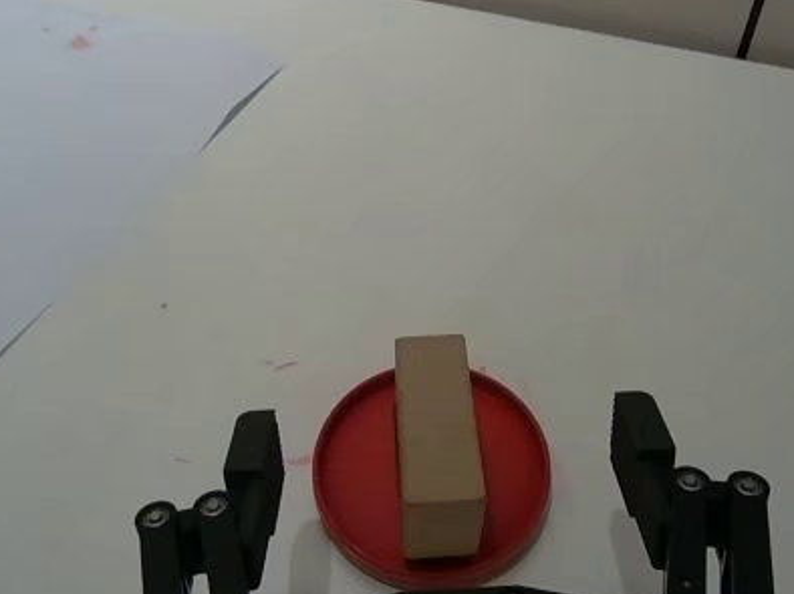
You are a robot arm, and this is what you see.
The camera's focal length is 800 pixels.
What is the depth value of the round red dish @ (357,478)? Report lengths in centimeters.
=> 21.5 cm
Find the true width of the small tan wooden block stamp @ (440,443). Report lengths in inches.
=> 0.7 in
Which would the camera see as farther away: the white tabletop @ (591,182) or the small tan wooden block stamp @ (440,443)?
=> the white tabletop
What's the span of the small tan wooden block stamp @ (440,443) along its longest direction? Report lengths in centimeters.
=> 5.6 cm
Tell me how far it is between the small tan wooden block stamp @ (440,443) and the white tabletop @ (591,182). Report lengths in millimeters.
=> 154 mm
